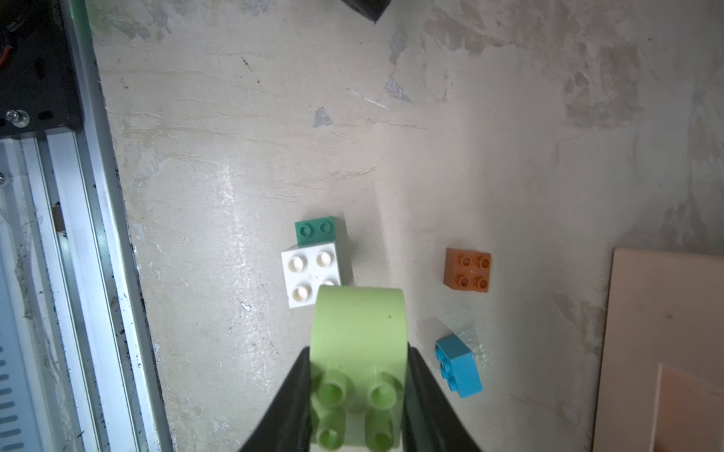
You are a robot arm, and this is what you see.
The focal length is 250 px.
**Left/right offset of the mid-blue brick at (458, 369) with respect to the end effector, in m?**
0.079 right

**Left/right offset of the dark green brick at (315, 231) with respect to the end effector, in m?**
0.036 left

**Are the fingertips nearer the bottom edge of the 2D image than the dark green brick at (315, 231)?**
Yes

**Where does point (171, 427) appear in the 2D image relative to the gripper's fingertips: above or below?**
Below

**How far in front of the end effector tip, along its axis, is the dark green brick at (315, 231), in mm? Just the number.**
118

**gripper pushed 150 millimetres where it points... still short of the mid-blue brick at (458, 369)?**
No

